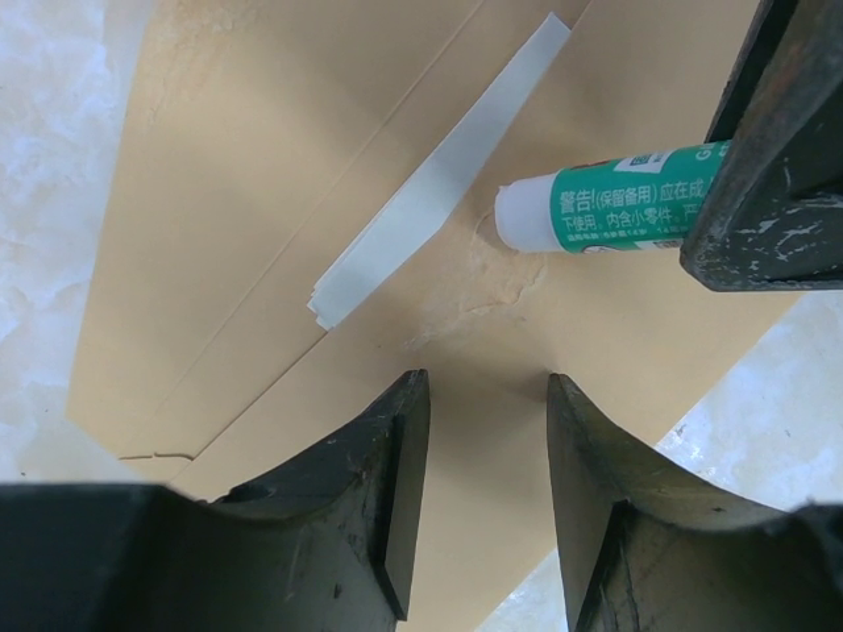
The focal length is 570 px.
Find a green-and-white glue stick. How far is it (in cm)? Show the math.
Pixel: (615, 204)
Edges: (609, 161), (623, 250)
Apparent span = √((623 − 609)² + (250 − 161)²) = 90 px
True span ≈ 1.8 cm
Distance from the camera = focal length × true span / apparent span = 570 × 1.8 / 90 = 11.4 cm
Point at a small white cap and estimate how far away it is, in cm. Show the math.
Pixel: (522, 204)
Edges: (524, 179), (530, 251)
Apparent span = √((530 − 524)² + (251 − 179)²) = 72 px
True span ≈ 1.7 cm
Distance from the camera = focal length × true span / apparent span = 570 × 1.7 / 72 = 13.5 cm
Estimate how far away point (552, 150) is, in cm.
14.4
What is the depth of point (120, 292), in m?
0.15
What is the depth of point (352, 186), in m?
0.15
